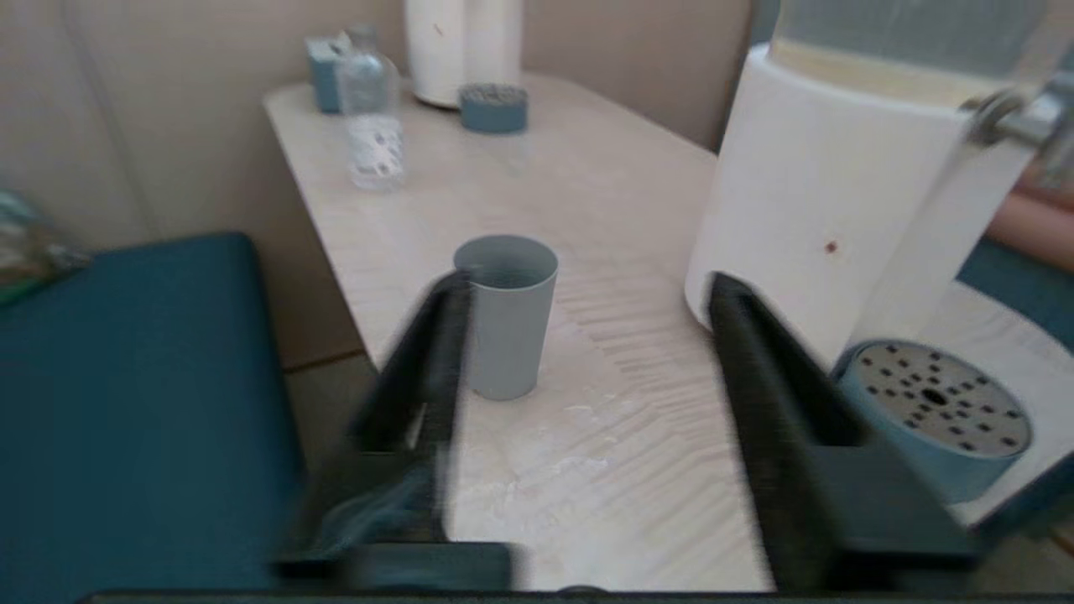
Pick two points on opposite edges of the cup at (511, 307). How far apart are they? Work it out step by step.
True size ≈ 12.5 cm
Opposite edges: (502, 235), (522, 395)
Apparent size = √((522 - 502)² + (395 - 235)²) = 161 px
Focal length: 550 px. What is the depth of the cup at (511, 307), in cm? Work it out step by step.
Distance from the camera = focal length · true size / apparent size = 550 · 12.5 / 161 = 42.7 cm
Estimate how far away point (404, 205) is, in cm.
68.0
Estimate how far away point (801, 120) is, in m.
0.369
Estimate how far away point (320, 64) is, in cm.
89.3
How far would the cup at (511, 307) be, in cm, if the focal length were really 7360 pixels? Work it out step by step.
Distance from the camera = focal length · true size / apparent size = 7360 · 12.5 / 161 = 571.4 cm
